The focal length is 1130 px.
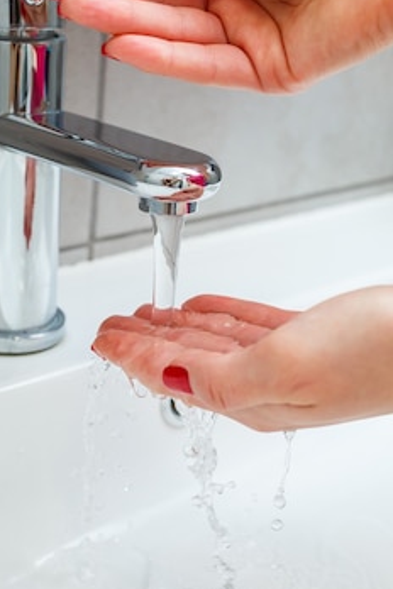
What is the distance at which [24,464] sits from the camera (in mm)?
576

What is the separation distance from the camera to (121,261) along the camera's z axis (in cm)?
73

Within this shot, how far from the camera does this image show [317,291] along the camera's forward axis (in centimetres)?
72

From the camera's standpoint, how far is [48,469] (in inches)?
23.0

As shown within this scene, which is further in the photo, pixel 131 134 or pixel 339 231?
pixel 339 231

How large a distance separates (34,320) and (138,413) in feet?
0.24

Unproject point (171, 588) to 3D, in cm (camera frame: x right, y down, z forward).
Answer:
(-1, 15, 58)

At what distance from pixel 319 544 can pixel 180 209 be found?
229mm

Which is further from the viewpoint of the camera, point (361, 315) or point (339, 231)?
point (339, 231)

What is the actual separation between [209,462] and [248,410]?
5.6 inches

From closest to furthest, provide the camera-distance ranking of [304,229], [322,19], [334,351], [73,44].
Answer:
[334,351] < [322,19] < [73,44] < [304,229]

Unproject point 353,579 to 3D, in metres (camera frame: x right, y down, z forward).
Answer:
(0.08, 0.15, 0.59)

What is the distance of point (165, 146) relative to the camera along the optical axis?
50 cm

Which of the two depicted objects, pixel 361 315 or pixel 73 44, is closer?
pixel 361 315

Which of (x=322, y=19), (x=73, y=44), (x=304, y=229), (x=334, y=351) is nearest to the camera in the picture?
(x=334, y=351)

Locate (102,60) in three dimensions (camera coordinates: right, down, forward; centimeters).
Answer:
(-6, -14, 68)

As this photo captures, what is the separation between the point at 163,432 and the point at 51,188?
149 mm

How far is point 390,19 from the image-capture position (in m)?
0.54

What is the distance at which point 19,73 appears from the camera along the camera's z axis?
543 millimetres

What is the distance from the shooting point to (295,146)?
83 cm

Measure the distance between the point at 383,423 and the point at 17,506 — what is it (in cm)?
26

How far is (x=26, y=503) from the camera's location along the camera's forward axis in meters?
0.58

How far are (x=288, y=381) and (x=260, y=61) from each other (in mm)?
175
